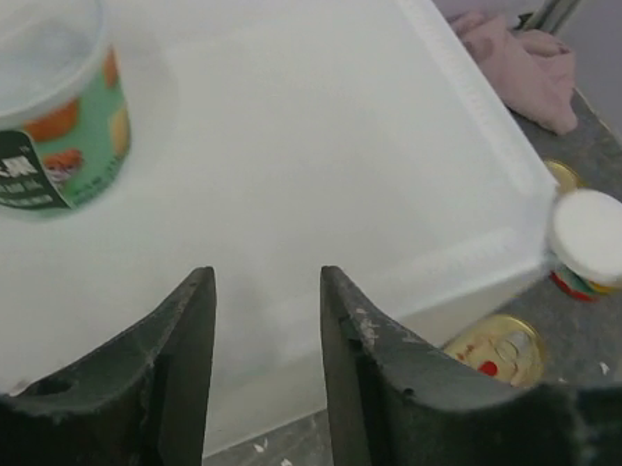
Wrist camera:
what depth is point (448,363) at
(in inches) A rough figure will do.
3 in
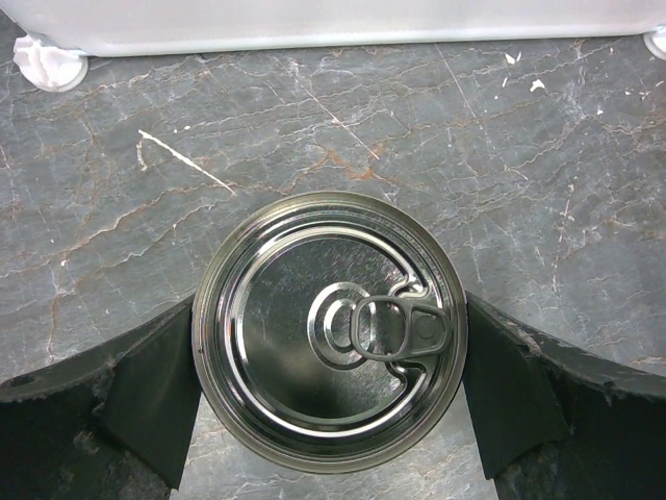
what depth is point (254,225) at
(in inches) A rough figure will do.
5 in
